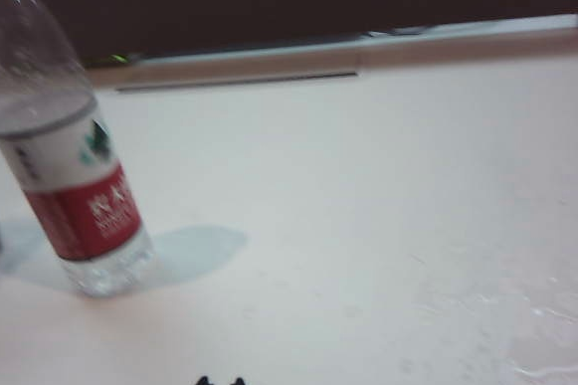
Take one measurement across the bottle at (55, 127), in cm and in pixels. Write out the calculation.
Real size ≈ 6.0 cm
Endpoints: (3, 154), (98, 105)
Size in pixels = √((98 − 3)² + (154 − 105)²) = 107 px
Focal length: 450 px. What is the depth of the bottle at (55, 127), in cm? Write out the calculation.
Distance from the camera = focal length × real size ÷ size in pixels = 450 × 6.0 ÷ 107 = 25.2 cm
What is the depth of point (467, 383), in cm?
23.1
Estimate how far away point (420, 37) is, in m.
0.714
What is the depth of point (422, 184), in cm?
38.6
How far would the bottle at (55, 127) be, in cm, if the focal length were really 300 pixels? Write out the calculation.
Distance from the camera = focal length × real size ÷ size in pixels = 300 × 6.0 ÷ 107 = 16.8 cm
